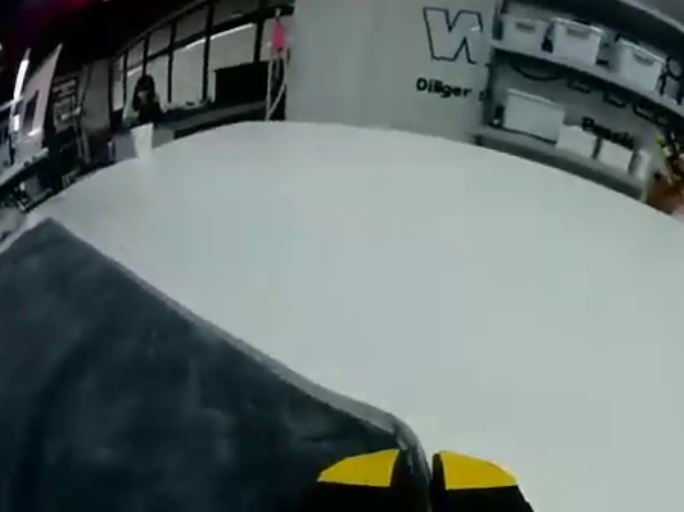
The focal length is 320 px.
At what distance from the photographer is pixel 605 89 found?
1538 mm

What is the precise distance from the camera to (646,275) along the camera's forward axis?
9.62 inches

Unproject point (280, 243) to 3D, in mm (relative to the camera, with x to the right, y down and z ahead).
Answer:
(-53, -11, 275)

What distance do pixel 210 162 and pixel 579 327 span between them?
606mm

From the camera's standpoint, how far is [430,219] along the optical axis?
0.323 meters

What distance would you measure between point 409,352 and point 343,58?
9.487ft

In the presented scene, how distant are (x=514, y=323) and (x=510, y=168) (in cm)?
51.2

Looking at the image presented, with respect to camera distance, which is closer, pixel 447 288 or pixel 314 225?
pixel 447 288

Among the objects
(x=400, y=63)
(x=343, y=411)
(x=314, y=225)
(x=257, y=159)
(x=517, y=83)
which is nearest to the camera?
(x=343, y=411)

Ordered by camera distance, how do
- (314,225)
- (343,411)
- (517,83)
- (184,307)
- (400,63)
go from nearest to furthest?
(343,411) → (184,307) → (314,225) → (517,83) → (400,63)

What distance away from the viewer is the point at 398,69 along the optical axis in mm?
2311

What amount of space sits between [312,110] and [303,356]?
2.988 metres

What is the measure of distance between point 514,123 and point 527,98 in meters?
0.193

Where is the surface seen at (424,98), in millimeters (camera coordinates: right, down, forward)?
(592, -1288, 2328)

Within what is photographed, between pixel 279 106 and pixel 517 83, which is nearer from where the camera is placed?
pixel 517 83

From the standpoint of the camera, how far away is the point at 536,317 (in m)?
0.190

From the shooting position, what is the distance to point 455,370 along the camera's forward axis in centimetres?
15.4

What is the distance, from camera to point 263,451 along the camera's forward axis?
4.47 inches

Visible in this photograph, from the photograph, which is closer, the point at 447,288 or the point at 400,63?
the point at 447,288

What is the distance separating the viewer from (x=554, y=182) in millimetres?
534

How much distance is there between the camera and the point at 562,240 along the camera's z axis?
301 mm

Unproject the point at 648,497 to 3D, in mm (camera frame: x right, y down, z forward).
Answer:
(141, 112, 66)

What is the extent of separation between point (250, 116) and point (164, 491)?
10.110 ft
